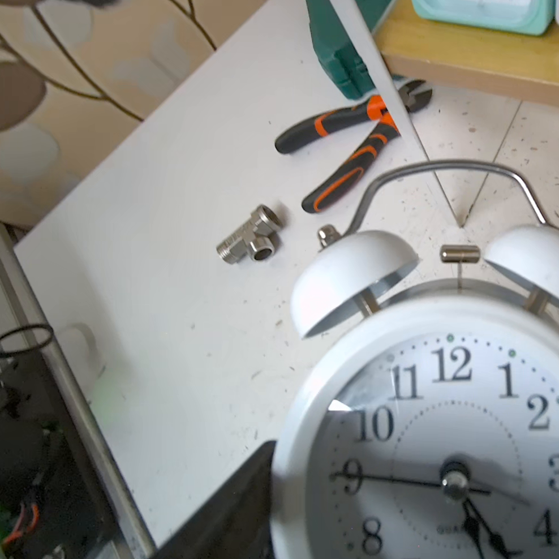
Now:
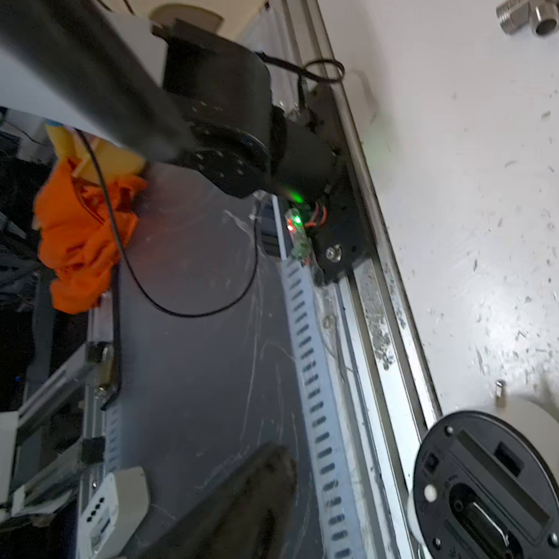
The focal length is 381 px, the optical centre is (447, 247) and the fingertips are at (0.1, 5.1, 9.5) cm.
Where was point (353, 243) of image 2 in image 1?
[82, 533]
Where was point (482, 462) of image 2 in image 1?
out of view
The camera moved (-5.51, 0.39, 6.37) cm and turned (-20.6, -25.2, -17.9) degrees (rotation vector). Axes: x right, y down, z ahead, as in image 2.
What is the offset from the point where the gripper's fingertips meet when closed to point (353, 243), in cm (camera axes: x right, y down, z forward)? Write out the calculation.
Same point in image 1: (82, 533)
Lens distortion: small
Corrected for the turn = (82, 533) rotated by (20.6, 25.2, 17.9) degrees = (313, 259)
Parallax in x = 313 − 353 = -40 px
Pixels from centre = 313 − 447 = -134 px
Depth = (focal length × move right − pixels from centre × move ahead) / parallax = (381 × (-5.51) − (-134) × 6.37) / (-40) = (-2099.31 − (-853.58)) / (-40) = -1245.73 / (-40) = 31.1 cm
Right of the camera = (x − centre x) × depth / focal length = (353 − 447) × 31.1 / 381 = -7.7 cm
Down from the camera = (y − centre y) × depth / focal length = (243 − 247) × 31.1 / 381 = -0.3 cm
From the fingertips = (right, down, depth) − fingertips = (-7.7, -0.3, 31.1) − (0.1, 5.1, 9.5) = (-7.8, -5.4, 21.6) cm
Between the fingers? no
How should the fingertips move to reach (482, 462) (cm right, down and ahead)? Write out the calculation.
Same point in image 1: out of view, so can't triangulate
Depth by eye ≈ 18.3 cm
Right of the camera ≈ 1.7 cm
Down from the camera ≈ 9.6 cm
From the fingertips = (right, down, depth) − fingertips = (1.7, 9.6, 18.3) − (0.1, 5.1, 9.5) = (1.6, 4.5, 8.8) cm
Between the fingers? no
